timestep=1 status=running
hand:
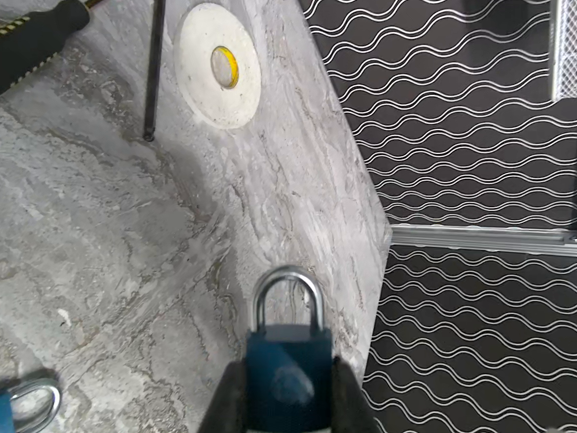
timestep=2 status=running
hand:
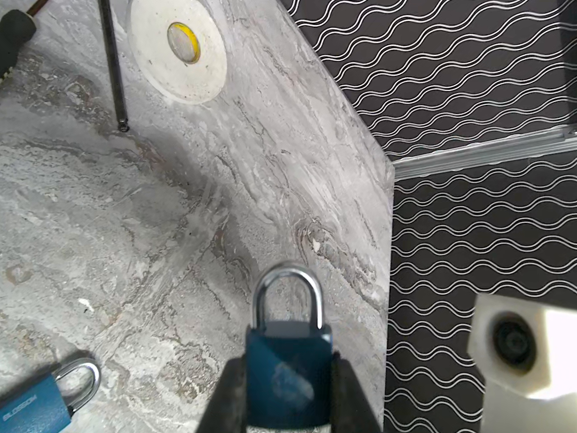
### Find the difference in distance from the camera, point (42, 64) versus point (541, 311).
12.6 cm.

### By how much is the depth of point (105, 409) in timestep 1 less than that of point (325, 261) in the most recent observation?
27.7 cm.

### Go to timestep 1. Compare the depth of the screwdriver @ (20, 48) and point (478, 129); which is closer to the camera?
The screwdriver @ (20, 48).

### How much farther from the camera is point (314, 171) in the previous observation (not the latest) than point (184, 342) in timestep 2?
19.1 cm.

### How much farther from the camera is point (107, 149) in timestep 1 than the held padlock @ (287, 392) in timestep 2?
17.5 cm.

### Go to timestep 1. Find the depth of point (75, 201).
24.1 cm.

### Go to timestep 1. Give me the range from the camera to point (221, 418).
7.4 cm.

